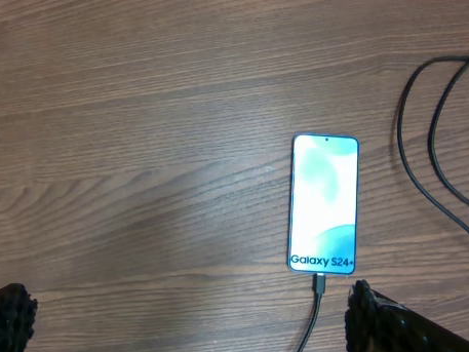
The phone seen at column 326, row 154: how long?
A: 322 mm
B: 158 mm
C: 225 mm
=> B
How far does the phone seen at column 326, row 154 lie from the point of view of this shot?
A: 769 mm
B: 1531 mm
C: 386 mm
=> C
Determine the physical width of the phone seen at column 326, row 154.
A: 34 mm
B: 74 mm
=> B
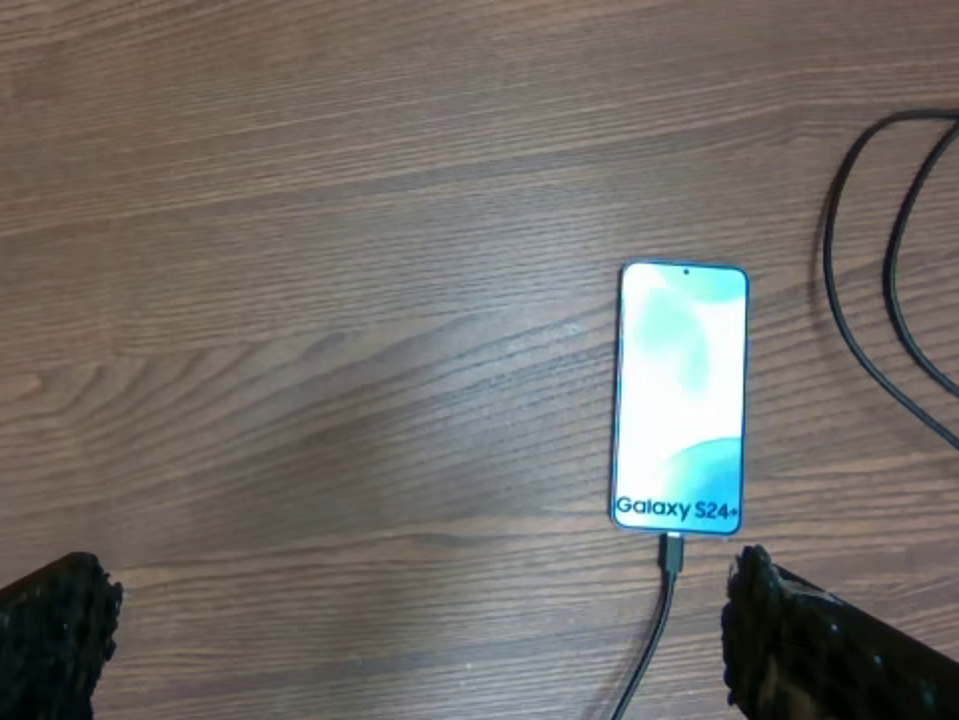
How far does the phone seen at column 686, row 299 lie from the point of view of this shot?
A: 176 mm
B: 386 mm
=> B
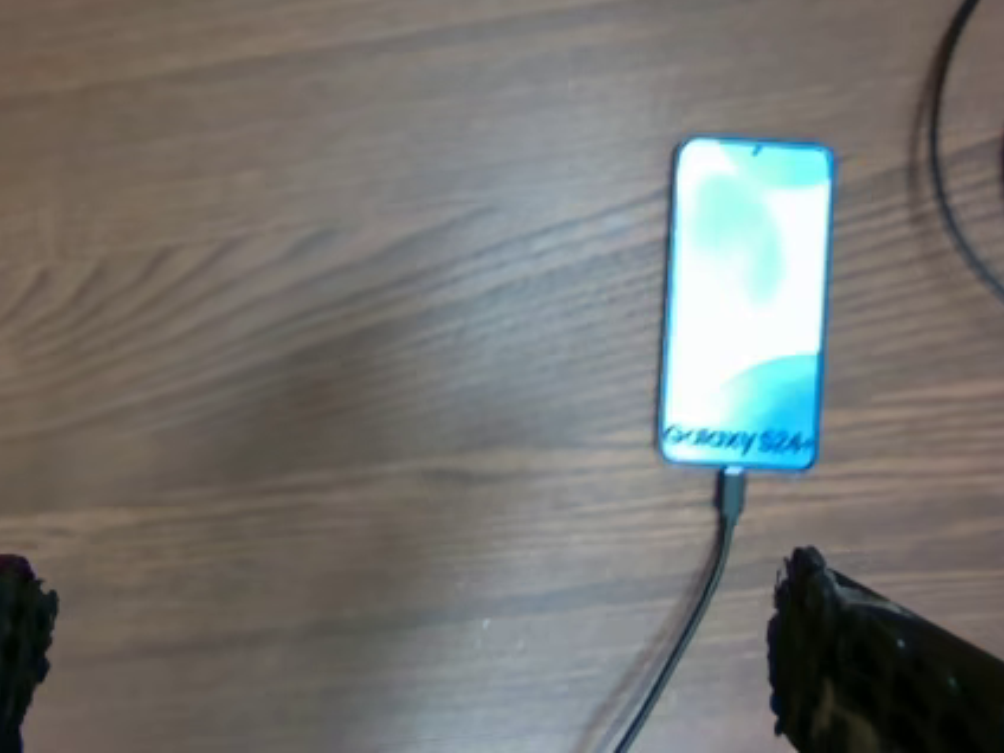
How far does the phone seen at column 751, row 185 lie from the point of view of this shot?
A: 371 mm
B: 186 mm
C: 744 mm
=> A
